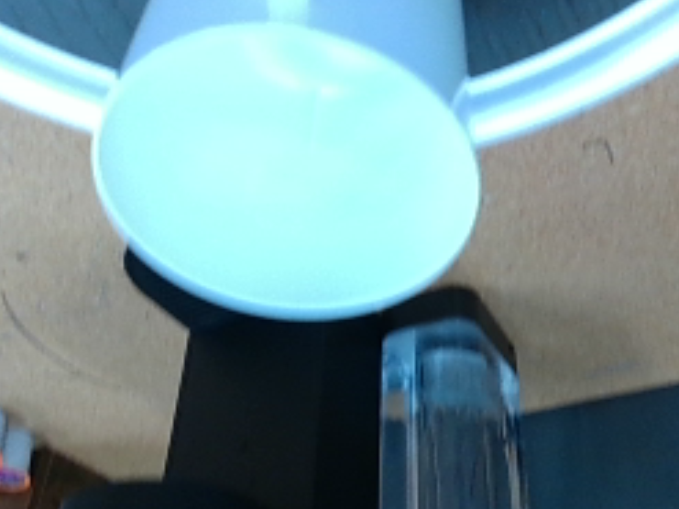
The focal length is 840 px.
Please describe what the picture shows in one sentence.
A white object with a rounded, pale face and curved arms on both sides is seen above a black gripper with a clear, bluish part, against a tan surface.
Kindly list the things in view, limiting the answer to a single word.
Gripper
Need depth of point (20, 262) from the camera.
624 mm
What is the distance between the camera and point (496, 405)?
598 mm
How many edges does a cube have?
Twelve edges
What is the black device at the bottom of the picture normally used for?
Grasping and holding objects
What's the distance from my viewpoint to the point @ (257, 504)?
441 mm
